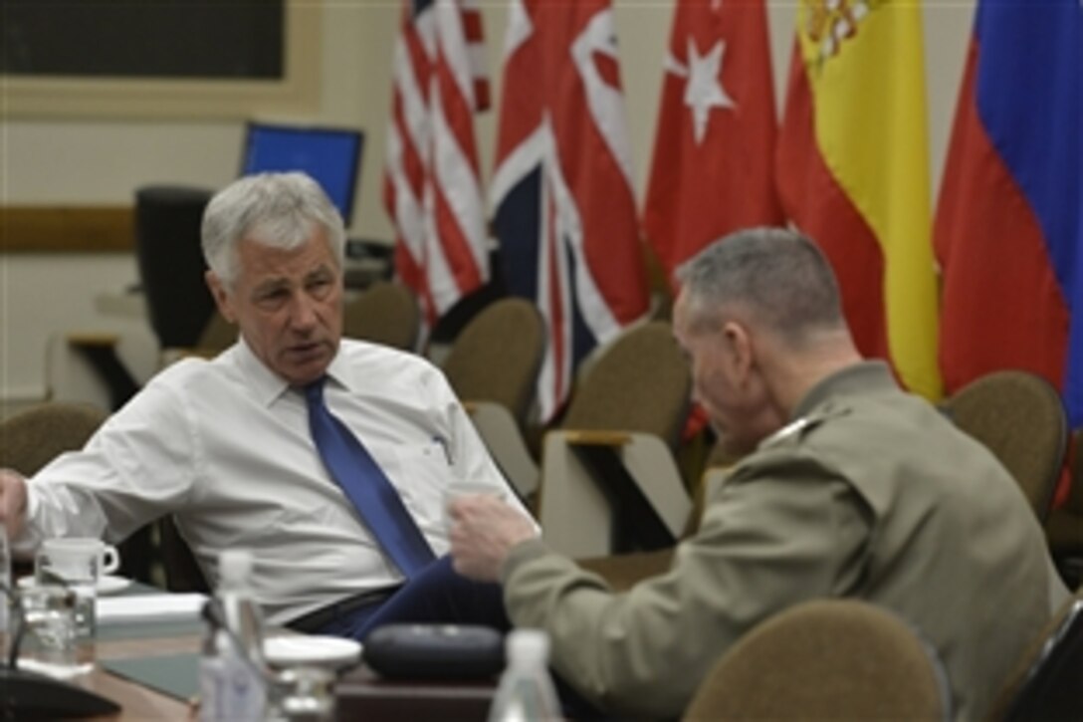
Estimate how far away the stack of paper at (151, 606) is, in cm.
572.3
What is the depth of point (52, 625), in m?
5.272
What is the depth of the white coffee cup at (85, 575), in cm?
567.9
